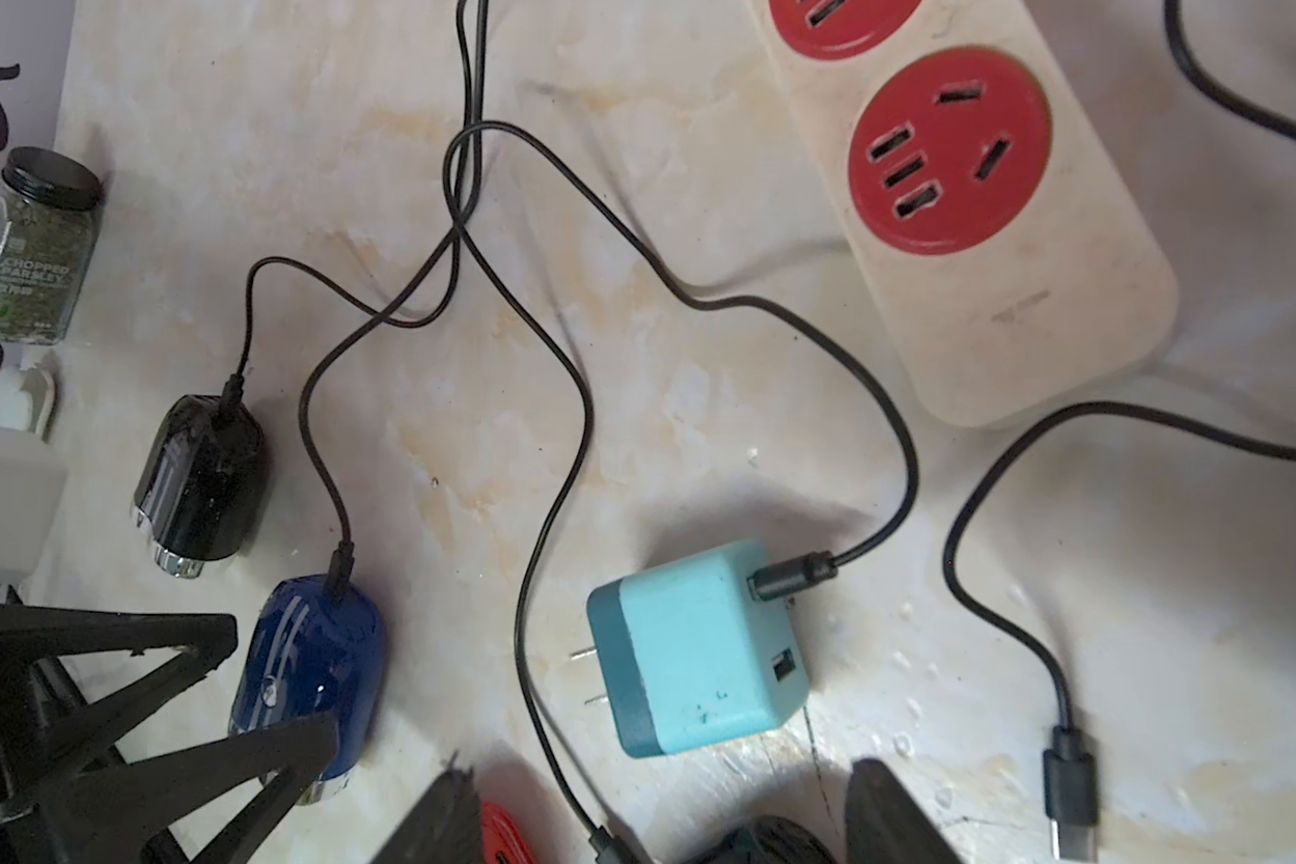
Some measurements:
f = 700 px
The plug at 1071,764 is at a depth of 5.6 in.
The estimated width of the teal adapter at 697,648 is 1.9 in.
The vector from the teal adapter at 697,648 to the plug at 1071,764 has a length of 3.2 in.
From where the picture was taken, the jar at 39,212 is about 15.8 in away.
